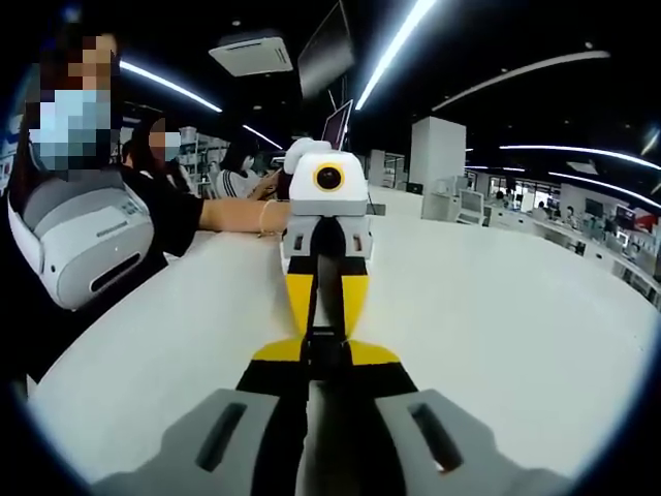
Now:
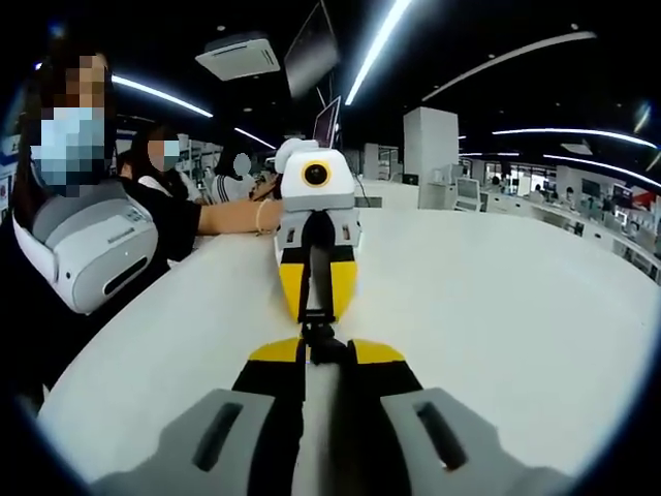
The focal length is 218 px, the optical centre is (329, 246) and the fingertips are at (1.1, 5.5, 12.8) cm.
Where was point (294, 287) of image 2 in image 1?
[303, 302]
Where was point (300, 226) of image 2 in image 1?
[308, 233]
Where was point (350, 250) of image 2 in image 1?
[362, 262]
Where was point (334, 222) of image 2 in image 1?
[344, 230]
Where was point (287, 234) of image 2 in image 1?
[295, 240]
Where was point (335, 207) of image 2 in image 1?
[346, 214]
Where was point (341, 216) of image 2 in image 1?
[352, 224]
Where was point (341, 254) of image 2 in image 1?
[353, 267]
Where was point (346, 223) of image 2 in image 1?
[357, 232]
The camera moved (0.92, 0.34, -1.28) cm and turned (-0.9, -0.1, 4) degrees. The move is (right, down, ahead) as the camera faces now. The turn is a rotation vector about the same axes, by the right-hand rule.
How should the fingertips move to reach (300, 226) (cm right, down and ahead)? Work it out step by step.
Match in image 1: (308, 233)
Lens distortion: small
With the camera's turn undone = (308, 233) rotated by (0.9, 0.1, -4) degrees = (307, 231)
Shift in x = 307 - 300 = 7 px, too small to triangulate
Depth by eye ≈ 20.6 cm
Right of the camera = (x - centre x) × depth / focal length = (300 - 329) × 20.6 / 218 = -2.7 cm
Down from the camera = (y - centre y) × depth / focal length = (226 - 246) × 20.6 / 218 = -1.9 cm
From the fingertips = (right, down, depth) - fingertips = (-2.7, -1.9, 20.6) - (1.1, 5.5, 12.8) = (-3.8, -7.4, 7.8) cm
Between the fingers? no
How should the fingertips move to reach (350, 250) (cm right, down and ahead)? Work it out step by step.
Match in image 1: (362, 262)
Lens distortion: small
With the camera's turn undone = (362, 262) rotated by (0.9, 0.1, -4) degrees = (363, 256)
Shift in x = 363 - 350 = 13 px
Pixels from centre = 363 - 329 = 34 px
Depth = (focal length × move right - pixels from centre × move ahead) / shift = (218 × 0.92 - 34 × (-1.28)) / 13 = (200.56 - (-43.52)) / 13 = 244.08 / 13 = 18.8 cm
Right of the camera = (x - centre x) × depth / focal length = (350 - 329) × 18.8 / 218 = 1.8 cm
Down from the camera = (y - centre y) × depth / focal length = (250 - 246) × 18.8 / 218 = 0.3 cm
From the fingertips = (right, down, depth) - fingertips = (1.8, 0.3, 18.8) - (1.1, 5.5, 12.8) = (0.7, -5.2, 6.0) cm
Between the fingers? no
